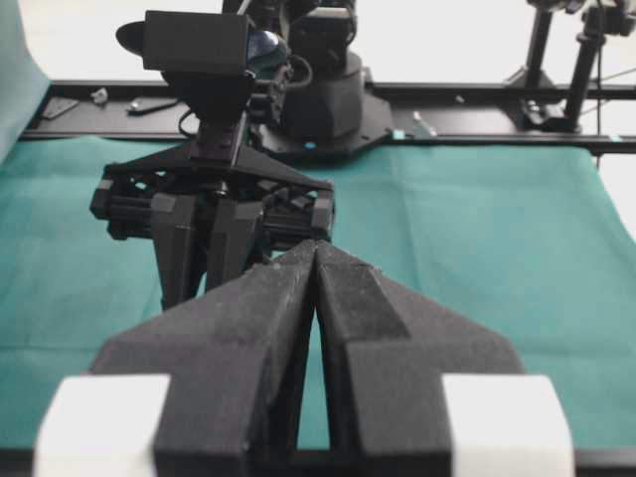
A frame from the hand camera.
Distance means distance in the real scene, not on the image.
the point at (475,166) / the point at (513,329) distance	23 centimetres
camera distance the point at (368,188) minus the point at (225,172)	30 centimetres
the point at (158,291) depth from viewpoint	51 centimetres
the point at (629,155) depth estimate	73 centimetres
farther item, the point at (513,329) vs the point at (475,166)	the point at (475,166)
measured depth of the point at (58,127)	71 centimetres
